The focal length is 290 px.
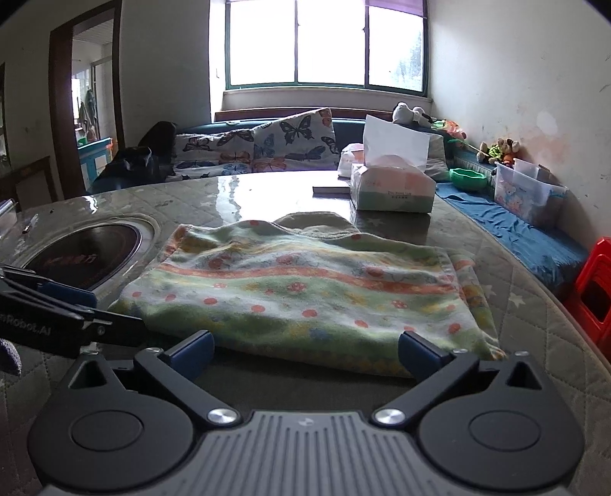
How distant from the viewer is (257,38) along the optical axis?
2.24m

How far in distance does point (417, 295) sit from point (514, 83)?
2.11 m

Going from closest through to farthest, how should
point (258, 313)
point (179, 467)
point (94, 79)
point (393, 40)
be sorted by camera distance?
1. point (179, 467)
2. point (258, 313)
3. point (393, 40)
4. point (94, 79)

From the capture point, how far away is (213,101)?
77.59 inches

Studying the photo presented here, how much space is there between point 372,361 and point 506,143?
6.505 feet

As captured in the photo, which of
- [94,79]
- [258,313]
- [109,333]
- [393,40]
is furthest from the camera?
[94,79]

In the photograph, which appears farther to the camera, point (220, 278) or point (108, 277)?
point (108, 277)

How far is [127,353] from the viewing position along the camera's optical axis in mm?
175

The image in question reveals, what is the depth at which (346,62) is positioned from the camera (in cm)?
241.6

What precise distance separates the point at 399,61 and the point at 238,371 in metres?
3.21

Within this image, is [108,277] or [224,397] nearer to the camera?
[224,397]

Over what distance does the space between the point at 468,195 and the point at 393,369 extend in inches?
66.92

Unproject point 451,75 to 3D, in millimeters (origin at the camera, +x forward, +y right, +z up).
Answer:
(2046, 1356, 1639)

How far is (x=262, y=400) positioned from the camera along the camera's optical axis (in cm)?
15.1

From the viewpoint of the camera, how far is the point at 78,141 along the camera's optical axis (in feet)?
8.62

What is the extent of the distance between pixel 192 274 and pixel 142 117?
2.28 metres

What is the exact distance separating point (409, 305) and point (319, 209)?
9.70 inches

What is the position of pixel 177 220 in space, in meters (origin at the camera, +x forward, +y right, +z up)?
(0.394, -0.190, 0.043)

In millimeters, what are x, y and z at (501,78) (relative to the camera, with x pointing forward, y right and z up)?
(1435, 1417, 1269)

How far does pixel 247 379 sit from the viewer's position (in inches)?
6.48

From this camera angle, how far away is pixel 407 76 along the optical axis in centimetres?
248.9

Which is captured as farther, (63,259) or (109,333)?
(63,259)

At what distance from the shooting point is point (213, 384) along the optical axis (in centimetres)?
15.9
